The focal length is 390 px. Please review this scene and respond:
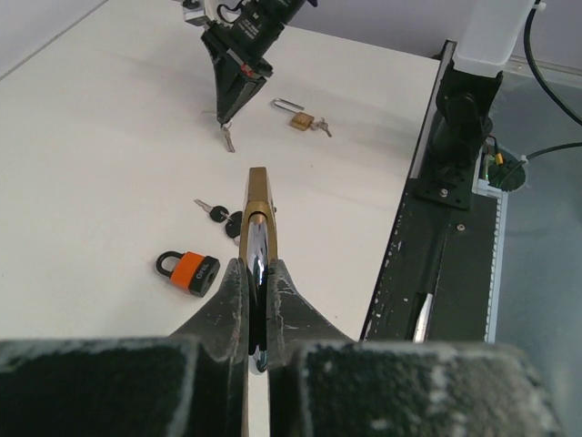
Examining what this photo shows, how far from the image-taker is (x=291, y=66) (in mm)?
705

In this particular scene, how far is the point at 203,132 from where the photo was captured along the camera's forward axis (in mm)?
595

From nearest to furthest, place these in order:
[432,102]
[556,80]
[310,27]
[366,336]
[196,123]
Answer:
[366,336], [196,123], [432,102], [556,80], [310,27]

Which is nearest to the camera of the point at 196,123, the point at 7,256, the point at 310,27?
the point at 7,256

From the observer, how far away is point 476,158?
56.6 centimetres

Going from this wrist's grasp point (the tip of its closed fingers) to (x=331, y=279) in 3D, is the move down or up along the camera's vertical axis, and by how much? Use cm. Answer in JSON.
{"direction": "down", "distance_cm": 5.2}

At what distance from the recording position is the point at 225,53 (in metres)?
0.522

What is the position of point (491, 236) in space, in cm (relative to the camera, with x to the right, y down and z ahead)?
(24.9, 2.2, 50.3)

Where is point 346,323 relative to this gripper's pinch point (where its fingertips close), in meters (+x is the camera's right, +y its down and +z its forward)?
(0.071, 0.096, 0.281)

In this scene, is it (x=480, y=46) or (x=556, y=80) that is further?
(x=556, y=80)

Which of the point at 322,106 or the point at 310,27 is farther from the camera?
the point at 310,27

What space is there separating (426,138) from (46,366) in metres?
0.631

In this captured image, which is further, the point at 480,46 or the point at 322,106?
the point at 322,106

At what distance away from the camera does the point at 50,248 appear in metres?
0.462

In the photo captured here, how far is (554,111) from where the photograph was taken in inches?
25.79

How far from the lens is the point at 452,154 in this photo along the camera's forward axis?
54.5 cm

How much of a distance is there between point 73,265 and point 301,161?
33.0 cm

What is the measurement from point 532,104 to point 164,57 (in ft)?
2.097

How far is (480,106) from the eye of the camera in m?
0.477

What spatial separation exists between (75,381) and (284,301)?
70 mm

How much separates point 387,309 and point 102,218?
14.55 inches

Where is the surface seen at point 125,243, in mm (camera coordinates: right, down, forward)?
(-206, 31, 473)

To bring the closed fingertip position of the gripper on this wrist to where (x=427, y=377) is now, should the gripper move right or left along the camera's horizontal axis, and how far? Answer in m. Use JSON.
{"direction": "right", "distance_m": 0.023}

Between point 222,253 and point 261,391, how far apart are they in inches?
15.26

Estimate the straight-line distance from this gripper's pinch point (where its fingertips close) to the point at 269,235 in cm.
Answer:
1.4

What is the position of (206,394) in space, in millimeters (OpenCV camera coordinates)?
(-10, 20, 43)

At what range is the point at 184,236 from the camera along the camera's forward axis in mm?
484
